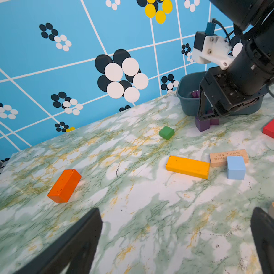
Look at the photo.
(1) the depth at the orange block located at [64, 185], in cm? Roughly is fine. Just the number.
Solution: 37
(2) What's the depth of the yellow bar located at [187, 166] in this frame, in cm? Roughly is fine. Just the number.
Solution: 31
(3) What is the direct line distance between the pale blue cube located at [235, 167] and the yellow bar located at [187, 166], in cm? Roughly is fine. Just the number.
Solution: 9
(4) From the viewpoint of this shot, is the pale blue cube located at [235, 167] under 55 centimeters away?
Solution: yes
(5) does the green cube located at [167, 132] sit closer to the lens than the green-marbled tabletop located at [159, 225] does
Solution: no
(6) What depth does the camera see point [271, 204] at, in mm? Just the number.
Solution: 199
